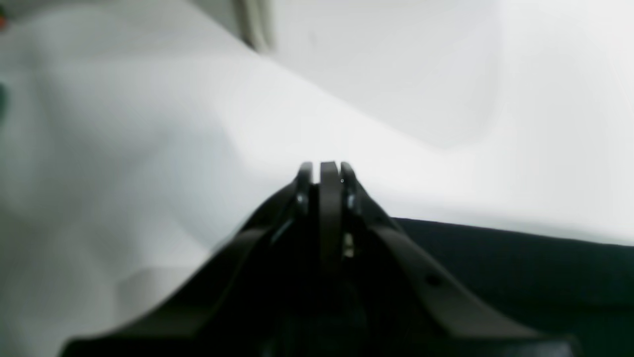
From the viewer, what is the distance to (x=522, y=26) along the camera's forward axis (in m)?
0.226

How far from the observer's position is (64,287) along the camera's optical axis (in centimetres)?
16.6

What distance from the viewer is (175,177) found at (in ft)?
0.604

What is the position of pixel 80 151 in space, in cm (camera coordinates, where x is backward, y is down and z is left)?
(-18.6, -2.0, 16.9)

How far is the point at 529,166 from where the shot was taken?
0.664ft

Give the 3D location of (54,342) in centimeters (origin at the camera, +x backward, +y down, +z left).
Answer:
(-15.9, 9.8, 16.2)

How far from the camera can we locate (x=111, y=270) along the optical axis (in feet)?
0.554

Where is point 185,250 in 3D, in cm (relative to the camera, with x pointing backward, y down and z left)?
(-17.3, 4.4, 8.8)

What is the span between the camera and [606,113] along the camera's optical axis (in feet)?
0.700

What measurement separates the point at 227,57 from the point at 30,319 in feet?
0.704

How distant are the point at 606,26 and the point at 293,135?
0.294 m

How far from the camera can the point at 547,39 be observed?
0.225 metres

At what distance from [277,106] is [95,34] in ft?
0.509

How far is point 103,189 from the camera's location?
18.0 centimetres

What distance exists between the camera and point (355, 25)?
0.220m

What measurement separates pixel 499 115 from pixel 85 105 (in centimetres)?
31.2

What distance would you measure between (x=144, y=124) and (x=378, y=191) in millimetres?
174

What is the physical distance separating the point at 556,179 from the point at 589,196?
2.7 cm
